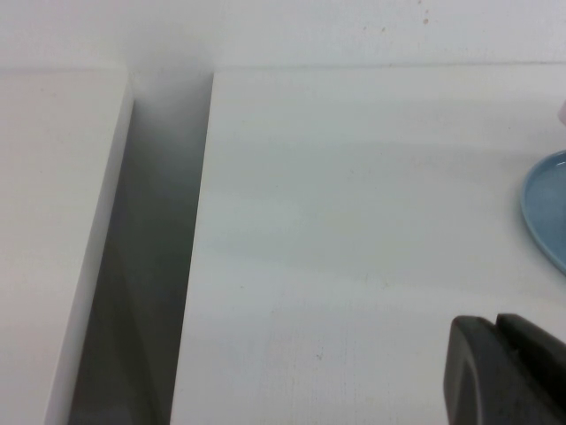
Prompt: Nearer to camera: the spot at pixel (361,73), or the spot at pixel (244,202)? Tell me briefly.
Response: The spot at pixel (244,202) sits closer.

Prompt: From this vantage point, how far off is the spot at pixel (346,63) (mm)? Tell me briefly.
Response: Its depth is about 567mm.

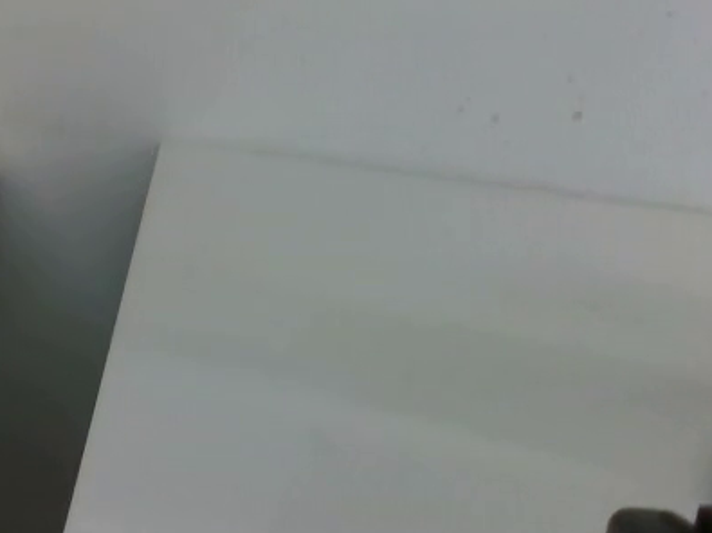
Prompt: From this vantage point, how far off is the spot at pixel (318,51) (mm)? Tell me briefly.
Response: Its depth is about 566mm.

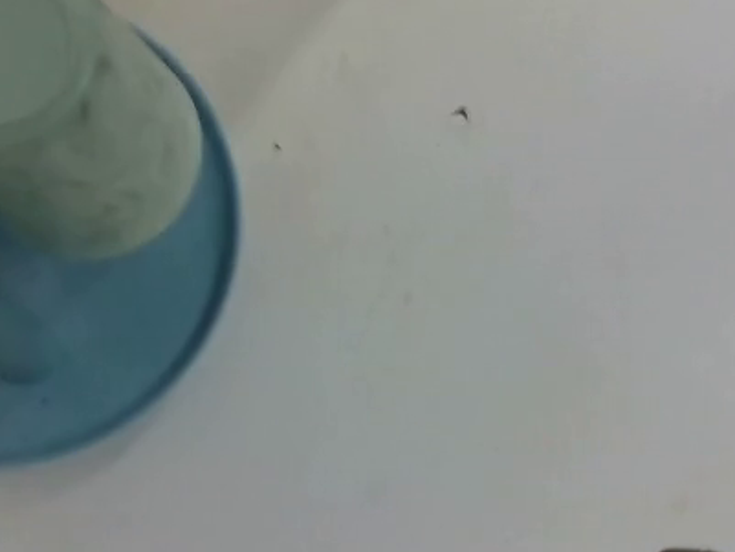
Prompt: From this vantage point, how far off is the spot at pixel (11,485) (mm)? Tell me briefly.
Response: Its depth is about 401mm.

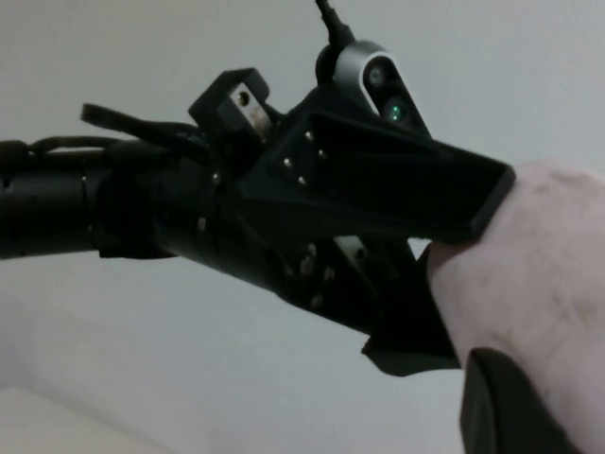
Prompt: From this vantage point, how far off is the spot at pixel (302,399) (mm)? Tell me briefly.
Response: Its depth is about 787mm.

